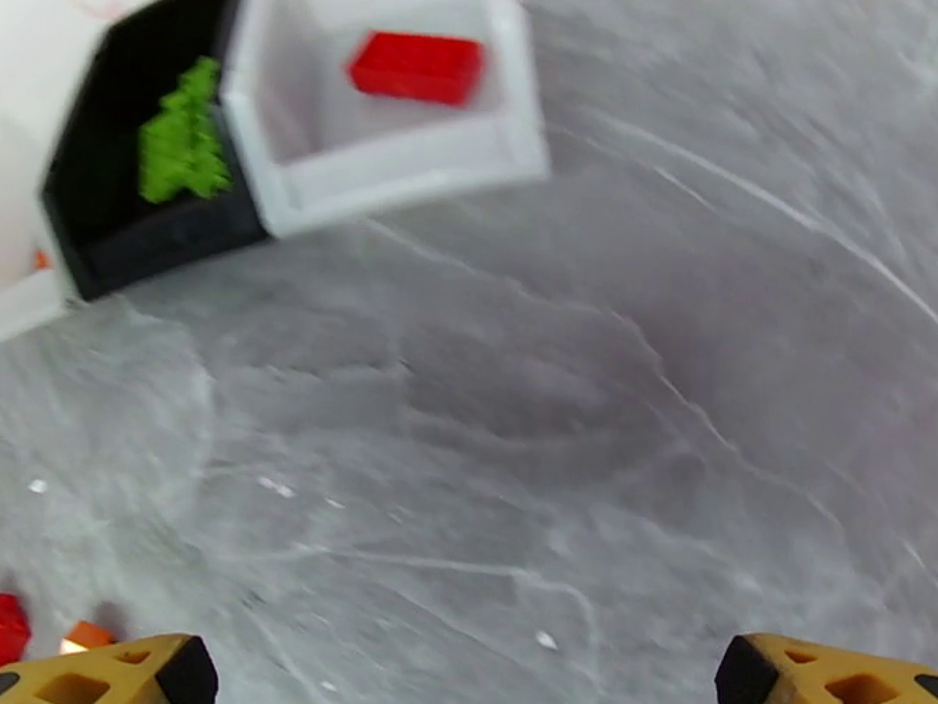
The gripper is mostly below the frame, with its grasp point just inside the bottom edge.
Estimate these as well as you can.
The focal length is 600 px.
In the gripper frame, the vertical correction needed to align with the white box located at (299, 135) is 7.3 cm up.
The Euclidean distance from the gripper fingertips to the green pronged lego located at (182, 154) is 30.1 cm.
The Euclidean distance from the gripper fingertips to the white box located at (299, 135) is 25.3 cm.
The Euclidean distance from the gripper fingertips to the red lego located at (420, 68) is 26.4 cm.
